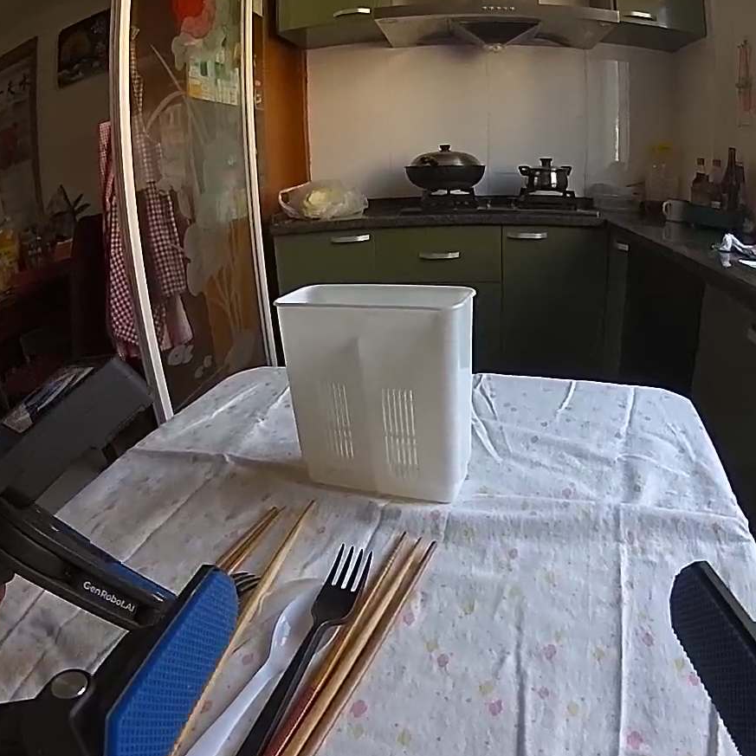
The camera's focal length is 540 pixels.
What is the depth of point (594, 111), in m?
2.120
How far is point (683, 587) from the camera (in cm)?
10.2
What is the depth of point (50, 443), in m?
0.172
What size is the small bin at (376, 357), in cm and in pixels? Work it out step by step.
Physical size ≈ 16.6 cm
Edges: (370, 490), (375, 285)
Size in pixels = √((375 - 370)² + (490 - 285)²) = 205 px
